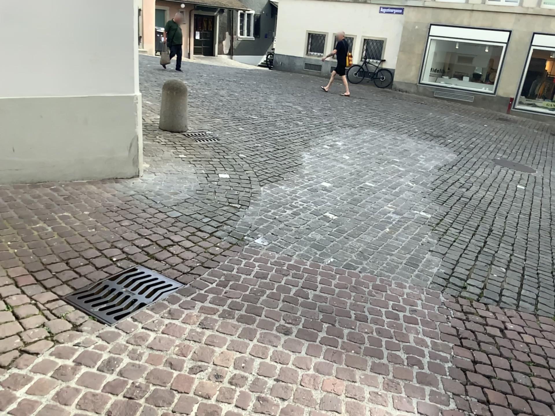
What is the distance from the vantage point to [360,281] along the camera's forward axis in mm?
3059

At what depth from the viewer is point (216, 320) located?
2.39 metres

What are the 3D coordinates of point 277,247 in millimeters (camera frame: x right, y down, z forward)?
(34, 289, 3422)

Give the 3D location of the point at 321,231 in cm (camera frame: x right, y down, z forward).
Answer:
(40, 20, 383)

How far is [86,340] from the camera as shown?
2.11 metres

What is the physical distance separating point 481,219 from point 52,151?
425 cm

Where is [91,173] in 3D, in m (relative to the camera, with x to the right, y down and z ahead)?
(-1.60, -0.31, 4.04)

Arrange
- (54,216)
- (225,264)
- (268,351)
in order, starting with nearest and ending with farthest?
(268,351), (225,264), (54,216)

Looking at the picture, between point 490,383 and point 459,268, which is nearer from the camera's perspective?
point 490,383

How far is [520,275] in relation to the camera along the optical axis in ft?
12.0

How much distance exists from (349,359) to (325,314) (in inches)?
15.6

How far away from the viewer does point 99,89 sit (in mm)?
3854

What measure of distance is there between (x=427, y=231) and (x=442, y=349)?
1.94 metres

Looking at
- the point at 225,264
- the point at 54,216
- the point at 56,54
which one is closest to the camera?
the point at 225,264

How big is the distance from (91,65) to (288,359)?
9.57 feet

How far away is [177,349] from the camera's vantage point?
7.02 ft

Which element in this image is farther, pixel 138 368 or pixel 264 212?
pixel 264 212

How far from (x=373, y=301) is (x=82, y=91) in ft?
9.28

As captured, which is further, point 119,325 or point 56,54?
point 56,54

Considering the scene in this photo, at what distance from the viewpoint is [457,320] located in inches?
109

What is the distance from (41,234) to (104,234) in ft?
1.27

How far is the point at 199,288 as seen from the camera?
2.68 meters

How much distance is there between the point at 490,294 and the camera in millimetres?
3227
